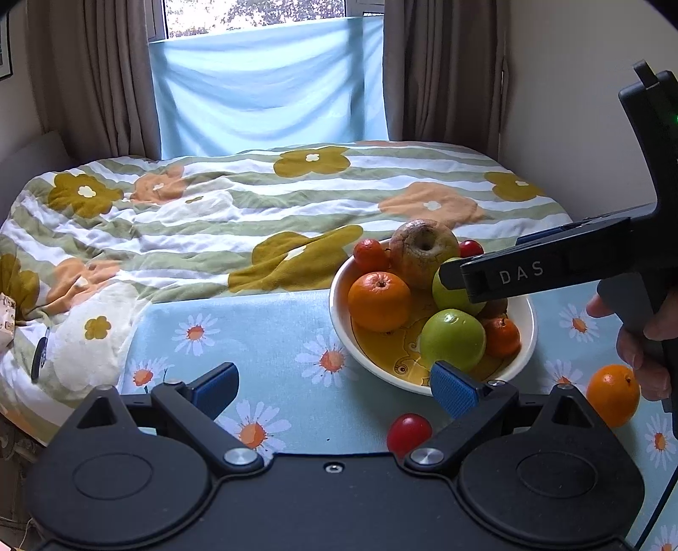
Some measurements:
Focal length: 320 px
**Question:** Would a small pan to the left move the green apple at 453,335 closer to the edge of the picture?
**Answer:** yes

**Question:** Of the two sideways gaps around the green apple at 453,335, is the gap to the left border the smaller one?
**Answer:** no

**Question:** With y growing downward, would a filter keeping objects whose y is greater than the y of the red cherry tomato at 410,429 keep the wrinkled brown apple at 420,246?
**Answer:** no

